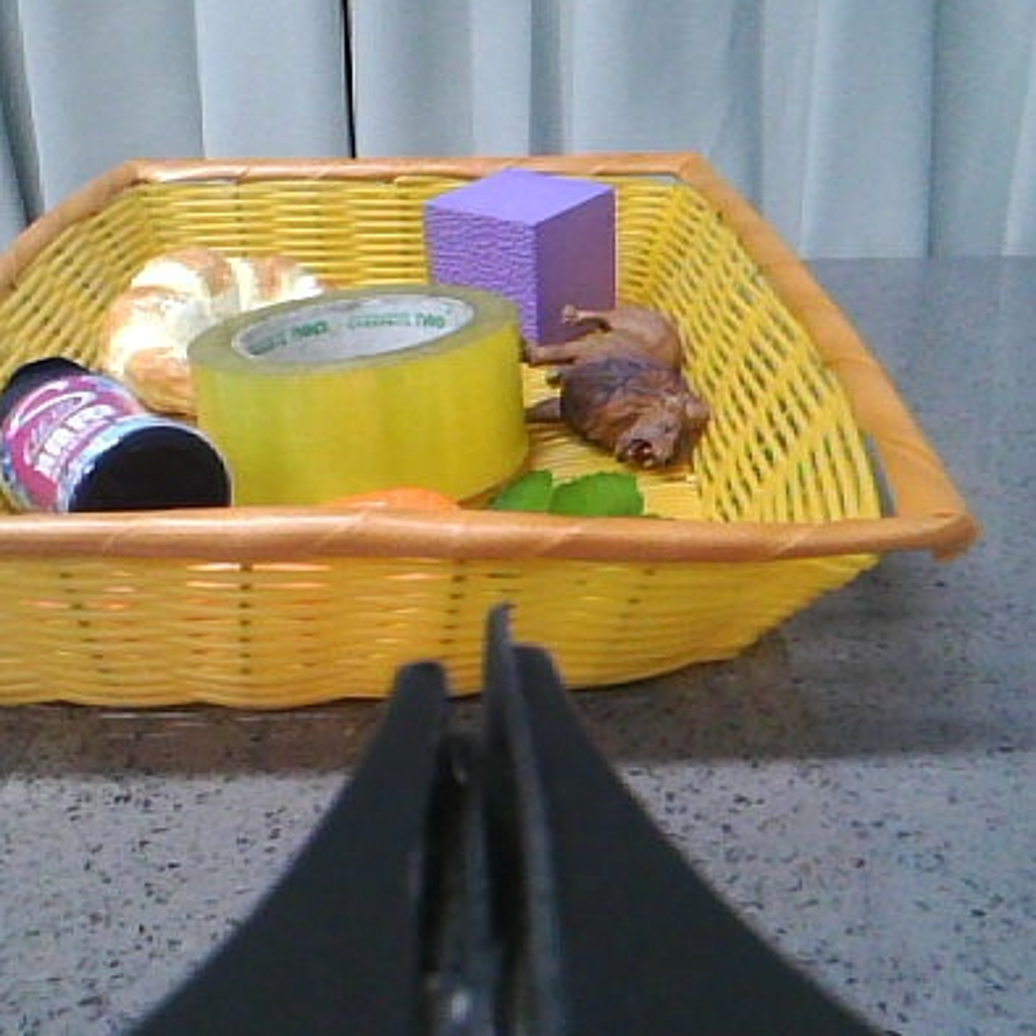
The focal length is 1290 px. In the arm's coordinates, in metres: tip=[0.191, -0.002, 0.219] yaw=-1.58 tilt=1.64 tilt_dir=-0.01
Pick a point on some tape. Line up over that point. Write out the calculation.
Tape: at (358, 393)
Spot straight below the gripper: below the picture
Offset right in the picture ≈ -0.036 m
Offset up in the picture ≈ 0.265 m
Picture right, in the arm's axes = (cos(yaw), sin(yaw)) = (cos(-1.58), sin(-1.58)) = (-0.009, -1.000)
Picture up, in the arm's axes = (-sin(yaw), cos(yaw)) = (1.000, -0.009)
Move = offset right · picture right + offset up · picture up = -0.036 · (-0.009, -1.000) + 0.265 · (1.000, -0.009) = (0.265, 0.034) m
New position = tip + move = (0.191, -0.002) + (0.265, 0.034) = (0.456, 0.032) m
Length of the move = √(0.265² + 0.034²) = 0.267 m
Lined up to begin with (within 0.02 m)? 0.267 ≥ 0.02, so no
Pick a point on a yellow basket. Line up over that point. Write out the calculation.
Yellow basket: at (277, 592)
Spot straight below the gripper: below the picture
Offset right in the picture ≈ -0.045 m
Offset up in the picture ≈ 0.150 m
Picture right, in the arm's axes = (cos(yaw), sin(yaw)) = (cos(-1.58), sin(-1.58)) = (-0.009, -1.000)
Picture up, in the arm's axes = (-sin(yaw), cos(yaw)) = (1.000, -0.009)
Move = offset right · picture right + offset up · picture up = -0.045 · (-0.009, -1.000) + 0.150 · (1.000, -0.009) = (0.150, 0.044) m
New position = tip + move = (0.191, -0.002) + (0.150, 0.044) = (0.341, 0.042) m
Length of the move = √(0.150² + 0.044²) = 0.156 m
Lined up to begin with (within 0.02 m)? 0.156 ≥ 0.02, so no
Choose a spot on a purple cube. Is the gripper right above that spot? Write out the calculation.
Purple cube: at (521, 248)
Spot straight below the gripper: below the picture
Offset right in the picture ≈ 0.018 m
Offset up in the picture ≈ 0.414 m
Picture right, in the arm's axes = (cos(yaw), sin(yaw)) = (cos(-1.58), sin(-1.58)) = (-0.009, -1.000)
Picture up, in the arm's axes = (-sin(yaw), cos(yaw)) = (1.000, -0.009)
Move = offset right · picture right + offset up · picture up = 0.018 · (-0.009, -1.000) + 0.414 · (1.000, -0.009) = (0.414, -0.022) m
New position = tip + move = (0.191, -0.002) + (0.414, -0.022) = (0.605, -0.024) m
Length of the move = √(0.414² + (-0.022)²) = 0.415 m
Lined up (within 0.02 m)? 0.415 ≥ 0.02, so no
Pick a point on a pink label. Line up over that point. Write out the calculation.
Pink label: at (93, 443)
Spot straight below the gripper: below the picture
Offset right in the picture ≈ -0.105 m
Offset up in the picture ≈ 0.228 m
Picture right, in the arm's axes = (cos(yaw), sin(yaw)) = (cos(-1.58), sin(-1.58)) = (-0.009, -1.000)
Picture up, in the arm's axes = (-sin(yaw), cos(yaw)) = (1.000, -0.009)
Move = offset right · picture right + offset up · picture up = -0.105 · (-0.009, -1.000) + 0.228 · (1.000, -0.009) = (0.229, 0.103) m
New position = tip + move = (0.191, -0.002) + (0.229, 0.103) = (0.420, 0.101) m
Length of the move = √(0.229² + 0.103²) = 0.251 m
Lined up to begin with (within 0.02 m)? 0.251 ≥ 0.02, so no
